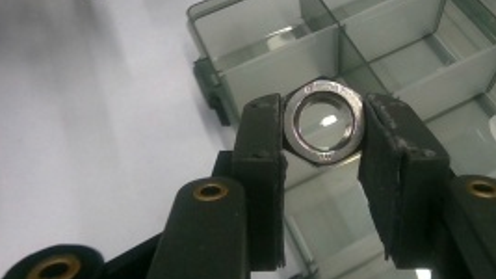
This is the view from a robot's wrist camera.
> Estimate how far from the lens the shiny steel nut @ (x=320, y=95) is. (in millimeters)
98 millimeters
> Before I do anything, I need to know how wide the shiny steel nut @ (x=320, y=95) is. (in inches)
0.7 inches
